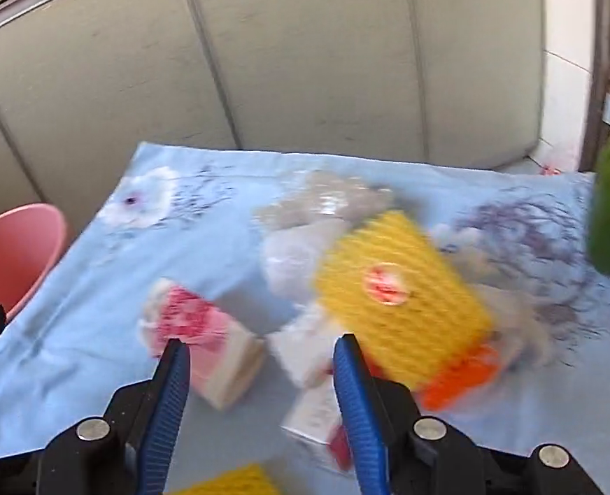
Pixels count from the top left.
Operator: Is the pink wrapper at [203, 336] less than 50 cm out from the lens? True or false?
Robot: True
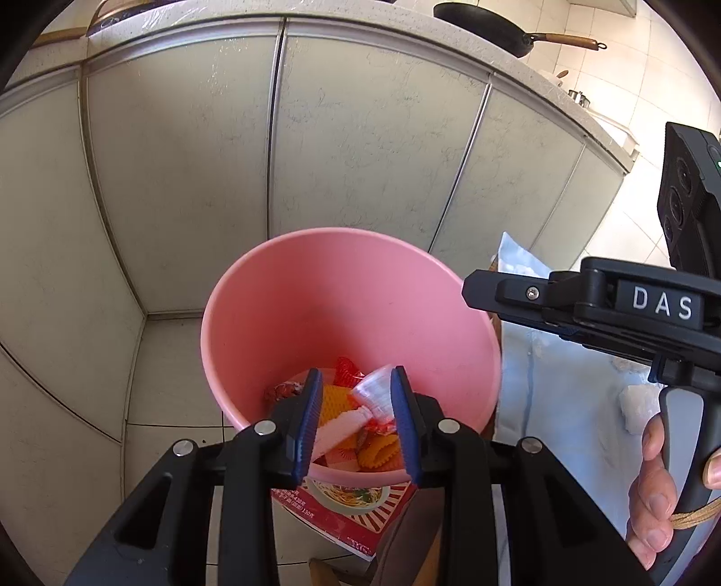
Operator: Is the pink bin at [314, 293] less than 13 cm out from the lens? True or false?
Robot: False
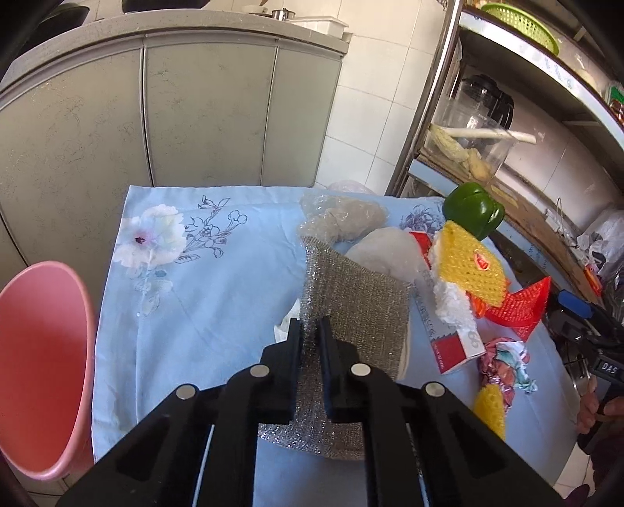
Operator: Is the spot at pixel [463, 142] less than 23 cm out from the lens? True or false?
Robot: False
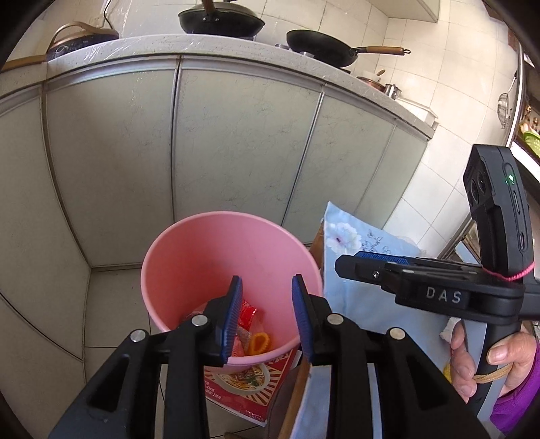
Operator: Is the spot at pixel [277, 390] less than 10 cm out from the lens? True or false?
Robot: False
